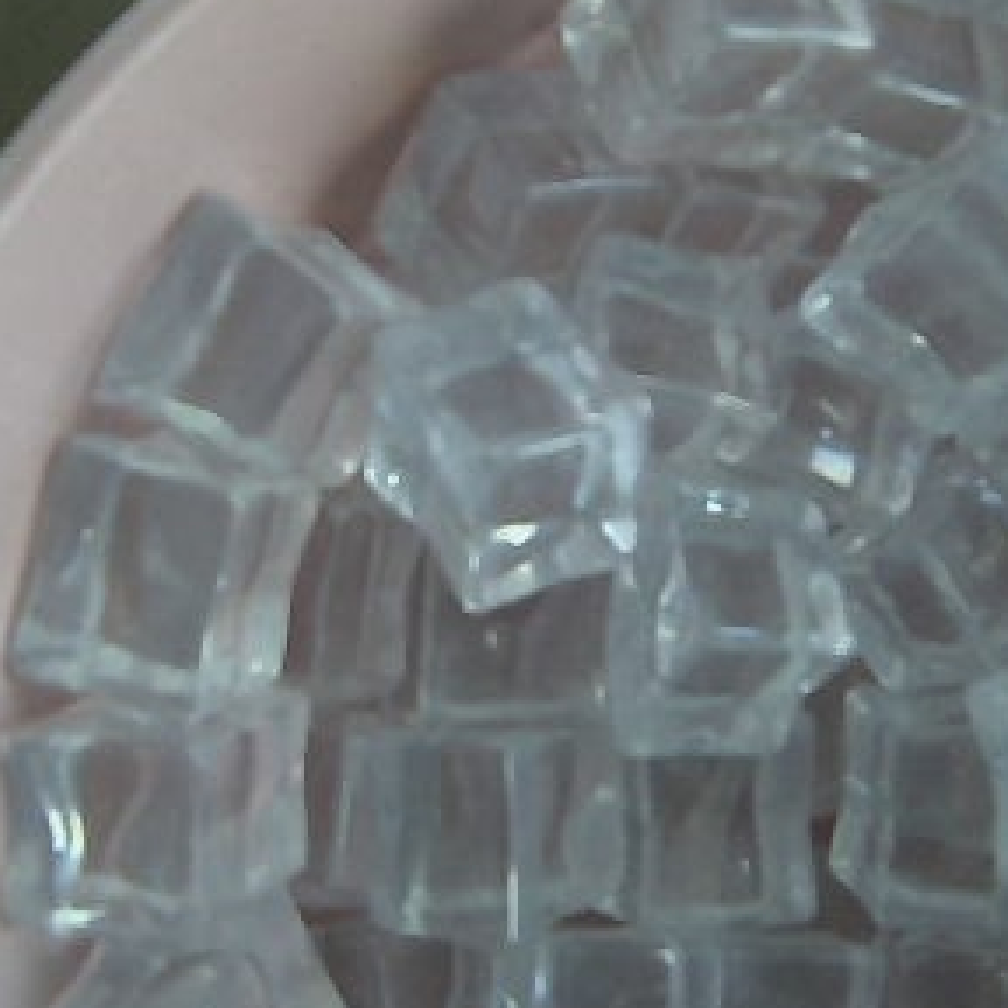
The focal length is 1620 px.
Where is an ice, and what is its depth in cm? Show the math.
Position in the image: (512, 435)
Edges: (463, 302), (553, 582)
Size in the image = √((553 − 463)² + (582 − 302)²) = 294 px
True size ≈ 3.0 cm
Distance from the camera = focal length × true size ÷ size in the image = 1620 × 3.0 ÷ 294 = 16.5 cm
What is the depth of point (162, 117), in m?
0.14
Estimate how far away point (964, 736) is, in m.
0.18
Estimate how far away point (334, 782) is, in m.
0.17
